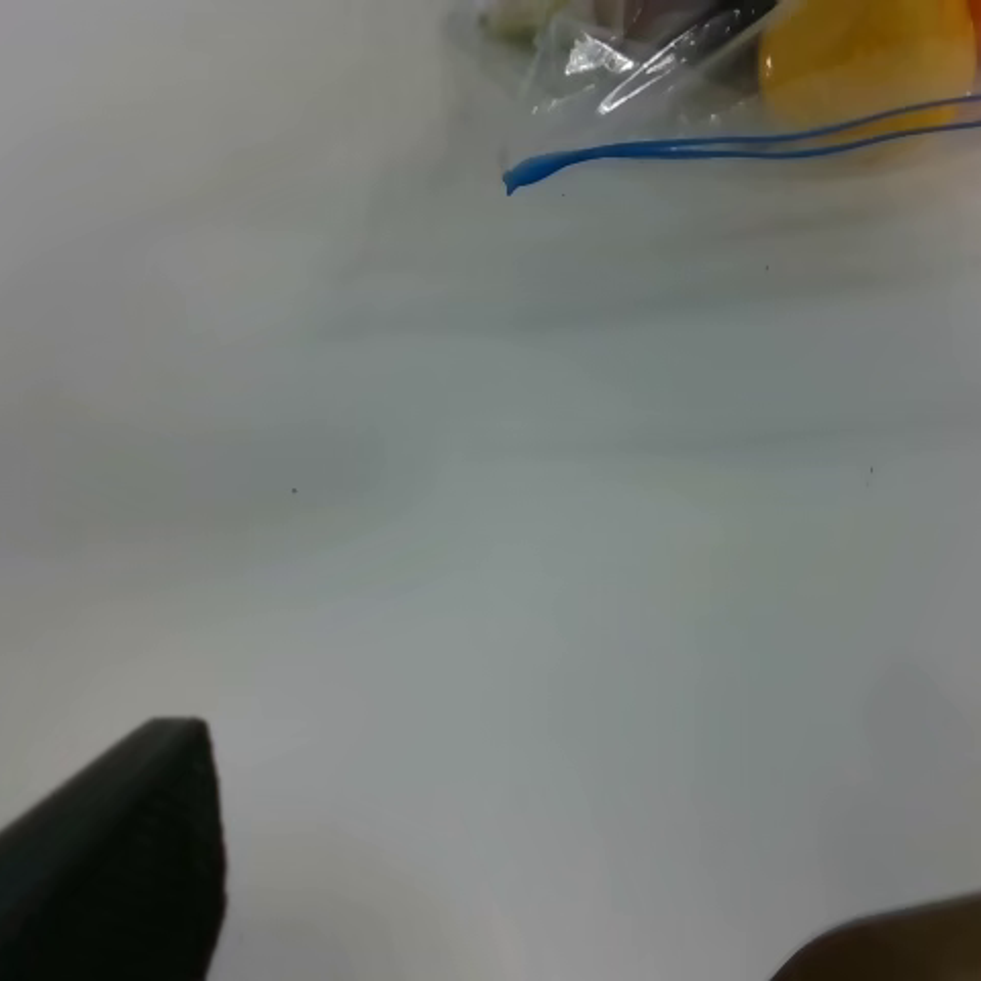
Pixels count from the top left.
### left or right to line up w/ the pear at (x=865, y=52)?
right

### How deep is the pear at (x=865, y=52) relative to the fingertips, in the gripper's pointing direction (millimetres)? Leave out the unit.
382

